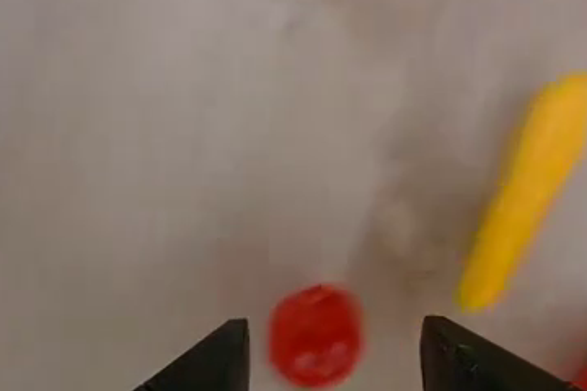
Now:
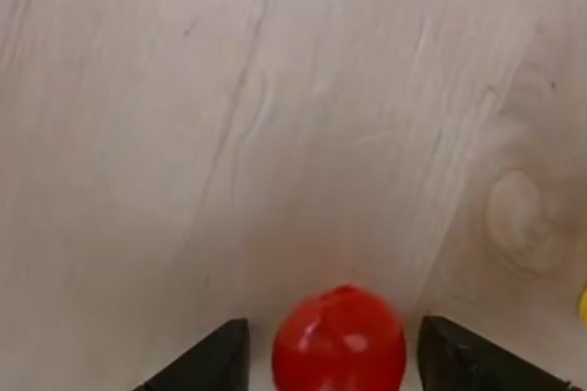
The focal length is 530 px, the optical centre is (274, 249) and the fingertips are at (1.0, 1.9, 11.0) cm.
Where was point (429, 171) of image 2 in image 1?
[342, 201]
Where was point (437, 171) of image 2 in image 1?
[347, 201]
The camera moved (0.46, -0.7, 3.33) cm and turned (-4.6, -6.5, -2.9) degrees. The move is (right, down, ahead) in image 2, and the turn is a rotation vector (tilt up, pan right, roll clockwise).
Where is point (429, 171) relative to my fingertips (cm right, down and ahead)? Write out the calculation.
In image 1: (342, 201)
Lens distortion: small
Corrected for the turn = (342, 201) rotated by (4.6, 6.5, 2.9) degrees = (409, 161)
Disparity in x = 409 - 429 = -20 px
Pixels from centre = 409 - 274 = 135 px
Depth = (focal length * move right - pixels from centre * move ahead) / disparity = (530 * 0.46 - 135 * 3.33) / (-20) = (243.8 - 449.55) / (-20) = -205.75 / (-20) = 10.3 cm
Right of the camera = (x - centre x) * depth / focal length = (429 - 274) * 10.3 / 530 = 3.0 cm
Down from the camera = (y - centre y) * depth / focal length = (171 - 249) * 10.3 / 530 = -1.5 cm
Offset = (right, down, depth) - fingertips = (3.0, -1.5, 10.3) - (1.0, 1.9, 11.0) = (2.0, -3.4, -0.7) cm
Is that point where the fingertips would close? no
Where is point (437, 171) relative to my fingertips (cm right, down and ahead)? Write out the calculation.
In image 1: (347, 201)
Lens distortion: small
Corrected for the turn = (347, 201) rotated by (4.6, 6.5, 2.9) degrees = (414, 162)
Disparity in x = 414 - 437 = -23 px
Pixels from centre = 414 - 274 = 140 px
Depth = (focal length * move right - pixels from centre * move ahead) / disparity = (530 * 0.46 - 140 * 3.33) / (-23) = (243.8 - 466.2) / (-23) = -222.4 / (-23) = 9.7 cm
Right of the camera = (x - centre x) * depth / focal length = (437 - 274) * 9.7 / 530 = 3.0 cm
Down from the camera = (y - centre y) * depth / focal length = (171 - 249) * 9.7 / 530 = -1.4 cm
Offset = (right, down, depth) - fingertips = (3.0, -1.4, 9.7) - (1.0, 1.9, 11.0) = (2.0, -3.3, -1.3) cm
Is that point where the fingertips would close? no
